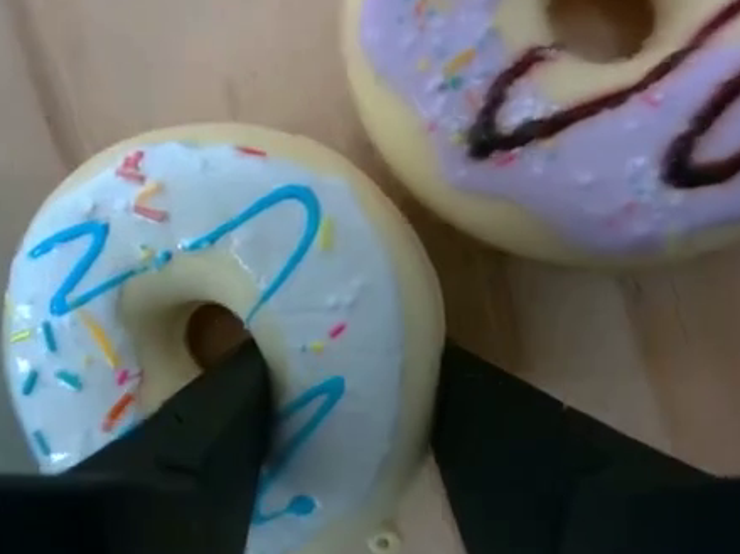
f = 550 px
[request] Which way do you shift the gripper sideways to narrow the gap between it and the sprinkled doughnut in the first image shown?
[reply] left
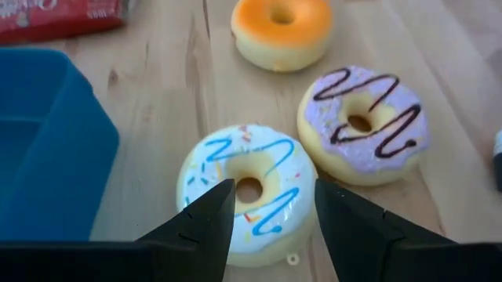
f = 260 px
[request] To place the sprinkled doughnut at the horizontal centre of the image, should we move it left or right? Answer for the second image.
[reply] left
